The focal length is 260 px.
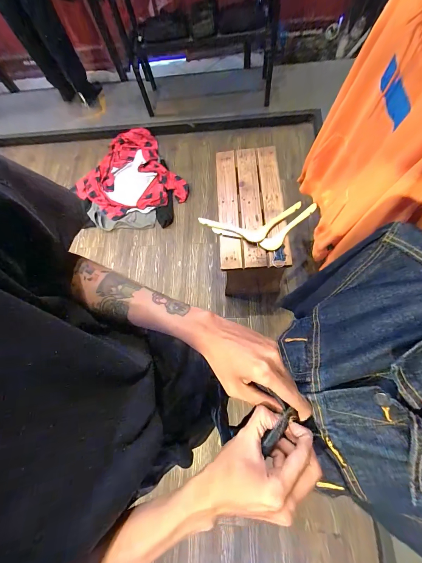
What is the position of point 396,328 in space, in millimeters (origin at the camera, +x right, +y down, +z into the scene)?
(204, 52, 282)

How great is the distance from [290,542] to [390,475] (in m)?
1.29

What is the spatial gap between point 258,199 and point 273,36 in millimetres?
1305

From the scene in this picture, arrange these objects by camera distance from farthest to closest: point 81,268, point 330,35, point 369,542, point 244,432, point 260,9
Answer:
point 330,35 > point 260,9 > point 369,542 > point 81,268 > point 244,432

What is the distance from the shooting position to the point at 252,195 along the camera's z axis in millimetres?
1099

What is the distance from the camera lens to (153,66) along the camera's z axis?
2.23m

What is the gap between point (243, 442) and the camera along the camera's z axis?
10.78 inches

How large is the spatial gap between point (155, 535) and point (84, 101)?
2.61 m

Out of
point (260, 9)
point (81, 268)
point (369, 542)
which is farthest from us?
point (260, 9)

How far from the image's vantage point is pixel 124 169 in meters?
1.76

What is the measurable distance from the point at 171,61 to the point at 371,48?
203.1cm

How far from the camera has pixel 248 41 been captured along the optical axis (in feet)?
5.45

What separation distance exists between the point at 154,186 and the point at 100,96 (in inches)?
38.14

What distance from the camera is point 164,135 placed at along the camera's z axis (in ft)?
6.12

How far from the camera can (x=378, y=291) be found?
13.03 inches

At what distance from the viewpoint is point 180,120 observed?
1.80 meters

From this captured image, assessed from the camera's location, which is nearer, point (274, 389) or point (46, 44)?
point (274, 389)

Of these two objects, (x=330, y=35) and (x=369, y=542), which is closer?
(x=369, y=542)

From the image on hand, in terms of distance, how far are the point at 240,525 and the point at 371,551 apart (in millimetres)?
522

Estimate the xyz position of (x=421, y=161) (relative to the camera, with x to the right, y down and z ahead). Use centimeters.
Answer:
(41.4, -23.6, 50.4)

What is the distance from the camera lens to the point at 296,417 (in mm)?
285

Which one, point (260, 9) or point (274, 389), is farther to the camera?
point (260, 9)

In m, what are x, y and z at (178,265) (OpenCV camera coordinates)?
(-0.198, -0.097, 1.554)
